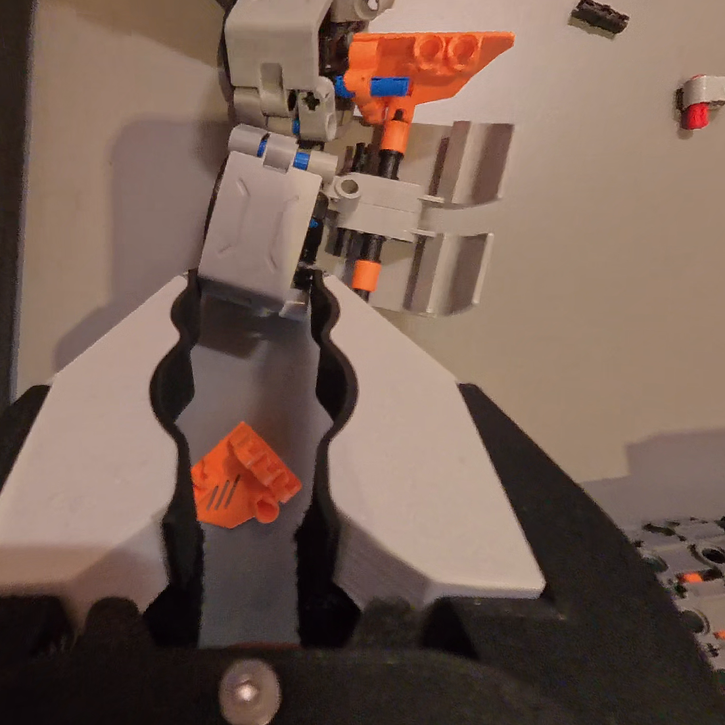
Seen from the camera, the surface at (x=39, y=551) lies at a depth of 6.0 cm.
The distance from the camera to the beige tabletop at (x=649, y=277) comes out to 19.1 cm.
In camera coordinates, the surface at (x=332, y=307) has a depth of 11.7 cm.
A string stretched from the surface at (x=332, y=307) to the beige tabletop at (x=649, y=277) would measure 12.1 cm.
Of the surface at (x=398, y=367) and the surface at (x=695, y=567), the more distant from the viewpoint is the surface at (x=695, y=567).
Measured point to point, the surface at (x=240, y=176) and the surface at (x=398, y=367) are 6.4 cm apart.
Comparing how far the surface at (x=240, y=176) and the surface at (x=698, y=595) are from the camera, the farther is the surface at (x=698, y=595).
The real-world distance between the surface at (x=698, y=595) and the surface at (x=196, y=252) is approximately 15.7 cm.
